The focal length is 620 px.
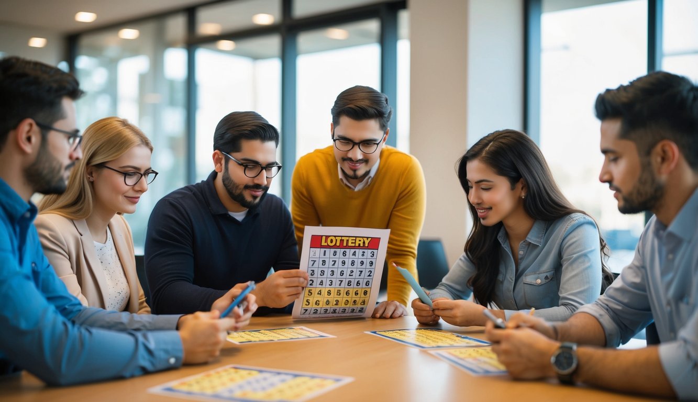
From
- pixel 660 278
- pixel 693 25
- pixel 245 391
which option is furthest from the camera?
pixel 693 25

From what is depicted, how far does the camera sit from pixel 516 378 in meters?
1.42

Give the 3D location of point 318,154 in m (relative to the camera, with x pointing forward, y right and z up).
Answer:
(2.83, -0.14, 0.21)

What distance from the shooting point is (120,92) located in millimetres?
7000

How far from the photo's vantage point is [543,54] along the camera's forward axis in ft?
15.1

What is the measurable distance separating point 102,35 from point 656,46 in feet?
19.2

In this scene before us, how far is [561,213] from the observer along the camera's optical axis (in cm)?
217

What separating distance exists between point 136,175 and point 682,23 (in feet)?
11.5

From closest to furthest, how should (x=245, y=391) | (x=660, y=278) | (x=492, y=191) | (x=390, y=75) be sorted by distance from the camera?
(x=245, y=391)
(x=660, y=278)
(x=492, y=191)
(x=390, y=75)

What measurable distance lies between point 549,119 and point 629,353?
3.49 meters

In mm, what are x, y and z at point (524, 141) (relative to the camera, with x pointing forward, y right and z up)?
(2221, 630, 213)

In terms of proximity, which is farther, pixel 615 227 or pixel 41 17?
pixel 41 17

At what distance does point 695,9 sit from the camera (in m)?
3.91

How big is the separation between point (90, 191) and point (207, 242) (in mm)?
440

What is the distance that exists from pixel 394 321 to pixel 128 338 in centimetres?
105

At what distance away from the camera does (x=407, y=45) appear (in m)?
5.01

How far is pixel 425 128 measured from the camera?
14.7 feet

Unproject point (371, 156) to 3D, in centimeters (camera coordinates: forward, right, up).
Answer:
(255, 9, 18)

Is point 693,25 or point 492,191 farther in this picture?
point 693,25

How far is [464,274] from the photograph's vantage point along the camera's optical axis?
2.39m

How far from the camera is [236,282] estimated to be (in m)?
2.40

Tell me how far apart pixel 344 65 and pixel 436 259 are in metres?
2.30

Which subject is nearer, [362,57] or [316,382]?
[316,382]
